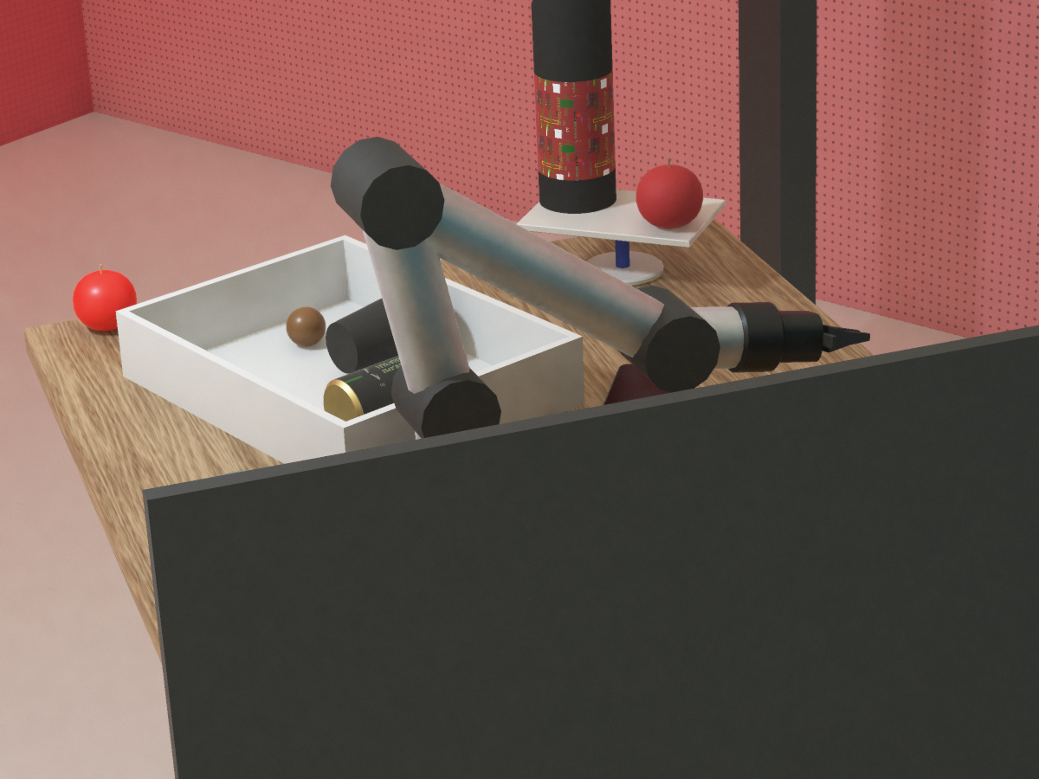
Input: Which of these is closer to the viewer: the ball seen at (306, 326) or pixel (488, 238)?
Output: Pixel (488, 238)
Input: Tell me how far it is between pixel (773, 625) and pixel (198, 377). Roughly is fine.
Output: 2 ft
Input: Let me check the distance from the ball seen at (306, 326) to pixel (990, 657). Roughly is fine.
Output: 3 ft
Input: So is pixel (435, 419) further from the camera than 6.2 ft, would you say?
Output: Yes
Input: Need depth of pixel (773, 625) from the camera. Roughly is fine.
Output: 8 ft
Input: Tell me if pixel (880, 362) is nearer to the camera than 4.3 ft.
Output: No
